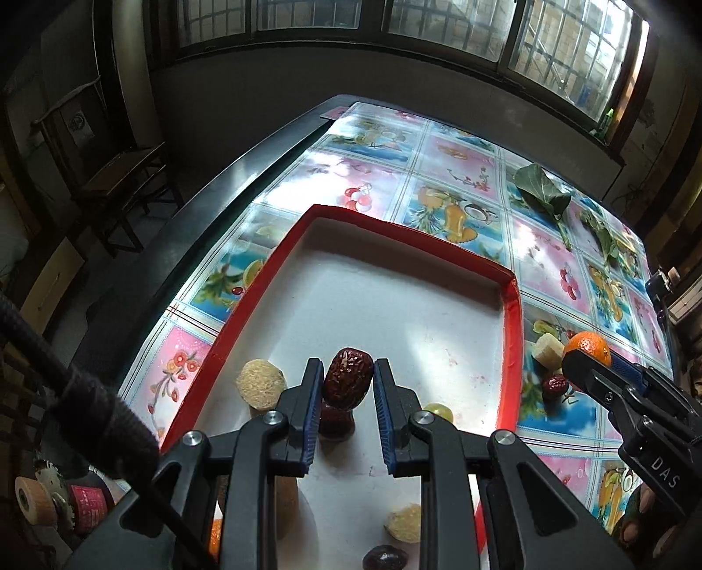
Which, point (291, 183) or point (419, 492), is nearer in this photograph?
point (419, 492)

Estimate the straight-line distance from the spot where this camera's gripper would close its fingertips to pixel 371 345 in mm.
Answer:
68

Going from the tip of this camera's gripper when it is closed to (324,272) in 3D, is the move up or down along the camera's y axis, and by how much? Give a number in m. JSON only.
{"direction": "up", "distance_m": 0.055}

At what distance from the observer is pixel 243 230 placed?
0.826 feet

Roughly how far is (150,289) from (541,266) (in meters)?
0.421

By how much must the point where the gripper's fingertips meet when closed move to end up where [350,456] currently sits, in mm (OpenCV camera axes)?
(2, 67, 21)

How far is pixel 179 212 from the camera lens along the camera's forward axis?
254 millimetres

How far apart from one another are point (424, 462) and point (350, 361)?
0.194 ft

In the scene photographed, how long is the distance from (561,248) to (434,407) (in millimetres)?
321

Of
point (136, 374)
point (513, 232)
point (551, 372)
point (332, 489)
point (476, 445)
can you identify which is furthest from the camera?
point (513, 232)

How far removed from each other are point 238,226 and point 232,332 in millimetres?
132

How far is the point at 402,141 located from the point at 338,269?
29.3 centimetres

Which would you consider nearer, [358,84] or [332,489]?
[332,489]

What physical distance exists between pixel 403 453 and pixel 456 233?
0.854 feet

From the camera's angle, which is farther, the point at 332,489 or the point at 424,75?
the point at 424,75

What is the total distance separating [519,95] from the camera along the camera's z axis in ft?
2.393

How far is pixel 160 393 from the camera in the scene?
0.522 feet

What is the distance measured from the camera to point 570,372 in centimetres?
11.0

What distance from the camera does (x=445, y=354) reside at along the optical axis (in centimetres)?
19.7

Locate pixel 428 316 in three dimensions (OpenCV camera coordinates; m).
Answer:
(0.065, 0.016, 0.214)

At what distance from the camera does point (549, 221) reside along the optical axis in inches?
13.00

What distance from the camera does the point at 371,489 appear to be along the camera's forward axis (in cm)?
14.0

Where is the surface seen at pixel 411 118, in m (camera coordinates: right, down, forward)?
(0.121, -0.339, 0.424)

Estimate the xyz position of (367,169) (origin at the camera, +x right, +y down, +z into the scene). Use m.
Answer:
(0.025, -0.169, 0.330)

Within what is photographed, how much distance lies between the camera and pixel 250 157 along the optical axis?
32.0 centimetres

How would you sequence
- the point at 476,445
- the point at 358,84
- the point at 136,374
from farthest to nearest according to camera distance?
the point at 358,84, the point at 136,374, the point at 476,445

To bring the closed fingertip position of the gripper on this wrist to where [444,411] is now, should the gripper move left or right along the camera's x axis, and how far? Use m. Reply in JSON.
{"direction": "right", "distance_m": 0.061}
